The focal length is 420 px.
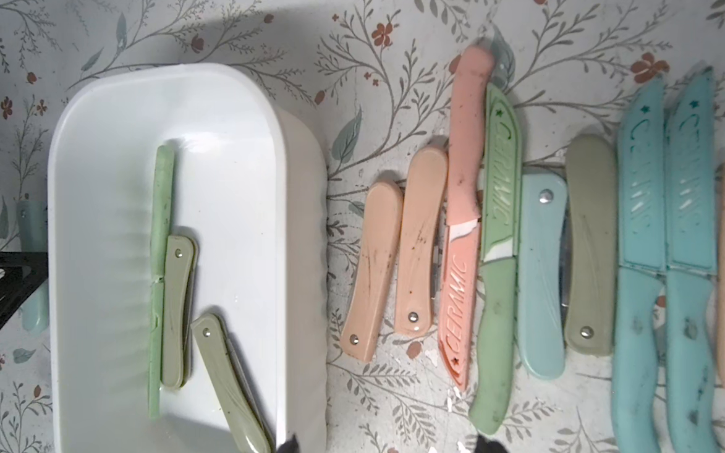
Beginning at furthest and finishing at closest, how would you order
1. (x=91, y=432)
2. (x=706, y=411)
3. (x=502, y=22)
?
(x=91, y=432), (x=502, y=22), (x=706, y=411)

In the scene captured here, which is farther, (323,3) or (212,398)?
(212,398)

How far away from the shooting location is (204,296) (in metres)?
0.30

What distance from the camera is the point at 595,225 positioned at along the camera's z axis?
191mm

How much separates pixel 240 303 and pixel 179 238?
0.06 m

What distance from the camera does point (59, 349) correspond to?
0.26 metres

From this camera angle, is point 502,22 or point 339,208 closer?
point 502,22

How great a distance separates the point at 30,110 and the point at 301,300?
1.035 ft

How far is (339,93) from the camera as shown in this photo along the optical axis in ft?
0.83

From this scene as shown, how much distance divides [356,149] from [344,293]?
8.2cm

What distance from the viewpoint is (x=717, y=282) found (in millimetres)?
174

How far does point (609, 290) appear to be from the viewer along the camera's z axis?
7.45 inches

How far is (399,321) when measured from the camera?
0.764 ft

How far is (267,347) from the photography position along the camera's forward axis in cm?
27.8

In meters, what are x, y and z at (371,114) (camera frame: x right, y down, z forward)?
(0.006, -0.061, 0.246)

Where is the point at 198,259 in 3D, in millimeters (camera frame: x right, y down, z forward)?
(-112, 21, 299)

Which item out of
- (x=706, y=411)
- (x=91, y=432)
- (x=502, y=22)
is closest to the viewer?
(x=706, y=411)

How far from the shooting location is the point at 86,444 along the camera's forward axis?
0.27m

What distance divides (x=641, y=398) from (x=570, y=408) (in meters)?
0.03

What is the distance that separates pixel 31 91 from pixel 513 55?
0.39 metres

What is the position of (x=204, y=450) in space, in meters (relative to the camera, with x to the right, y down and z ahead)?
(-0.104, 0.139, 0.286)

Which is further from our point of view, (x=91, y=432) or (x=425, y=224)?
(x=91, y=432)

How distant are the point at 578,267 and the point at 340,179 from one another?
0.14m
